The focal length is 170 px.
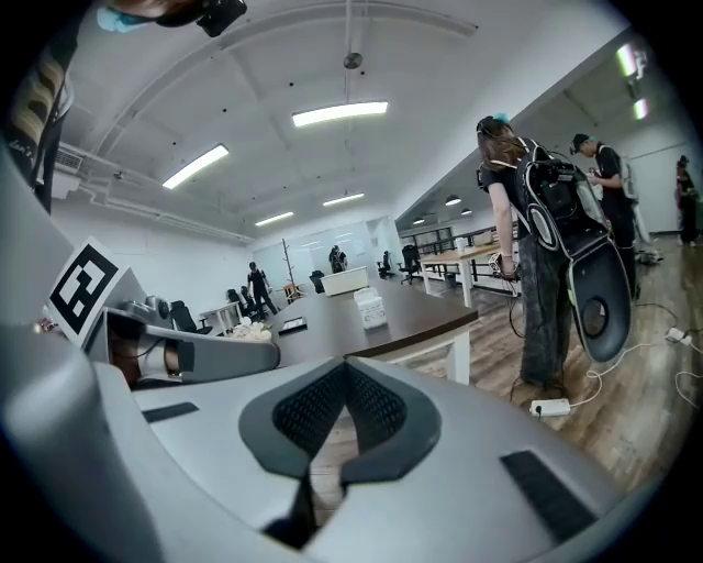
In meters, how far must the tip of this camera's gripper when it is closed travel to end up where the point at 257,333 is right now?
0.529

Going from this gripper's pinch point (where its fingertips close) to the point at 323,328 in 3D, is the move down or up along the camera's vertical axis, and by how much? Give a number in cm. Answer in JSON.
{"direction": "down", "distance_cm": 12.3}

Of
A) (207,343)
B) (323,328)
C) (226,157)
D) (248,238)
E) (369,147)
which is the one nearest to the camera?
(207,343)

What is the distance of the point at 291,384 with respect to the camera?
2.67 inches

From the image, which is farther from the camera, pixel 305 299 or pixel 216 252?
pixel 216 252

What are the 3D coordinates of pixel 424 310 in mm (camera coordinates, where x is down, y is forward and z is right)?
(100, 469, 226)

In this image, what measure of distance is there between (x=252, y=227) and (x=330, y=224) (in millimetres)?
2842

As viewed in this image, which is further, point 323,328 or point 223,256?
point 223,256

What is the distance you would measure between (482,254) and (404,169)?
3.299m

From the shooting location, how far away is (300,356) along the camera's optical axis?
38.1cm

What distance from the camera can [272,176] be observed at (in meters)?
3.766

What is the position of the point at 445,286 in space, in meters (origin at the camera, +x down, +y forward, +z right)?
(0.195, 3.252, 2.048)

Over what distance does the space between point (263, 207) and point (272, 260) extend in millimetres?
1787

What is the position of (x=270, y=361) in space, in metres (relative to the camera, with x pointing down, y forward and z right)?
(0.066, 0.116, -0.062)

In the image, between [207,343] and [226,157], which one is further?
[226,157]

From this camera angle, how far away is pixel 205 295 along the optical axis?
329.0 cm

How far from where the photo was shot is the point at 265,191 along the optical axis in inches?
168.69

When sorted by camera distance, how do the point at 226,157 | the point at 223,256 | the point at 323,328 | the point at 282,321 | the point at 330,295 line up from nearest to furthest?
the point at 323,328 < the point at 282,321 < the point at 330,295 < the point at 226,157 < the point at 223,256

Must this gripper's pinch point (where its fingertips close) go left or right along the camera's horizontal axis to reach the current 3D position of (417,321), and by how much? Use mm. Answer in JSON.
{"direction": "right", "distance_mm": 188}

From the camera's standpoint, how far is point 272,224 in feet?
17.499

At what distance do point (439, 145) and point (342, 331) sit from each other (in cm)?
349.2

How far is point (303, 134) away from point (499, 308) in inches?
175.88

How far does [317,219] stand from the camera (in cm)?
534.3

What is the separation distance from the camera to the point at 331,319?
64.2 centimetres

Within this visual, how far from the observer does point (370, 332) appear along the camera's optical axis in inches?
16.75

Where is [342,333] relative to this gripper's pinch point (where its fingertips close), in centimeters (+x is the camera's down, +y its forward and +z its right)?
(11.2, 36.3, -1.4)

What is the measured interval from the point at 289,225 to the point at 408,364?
17.736 ft
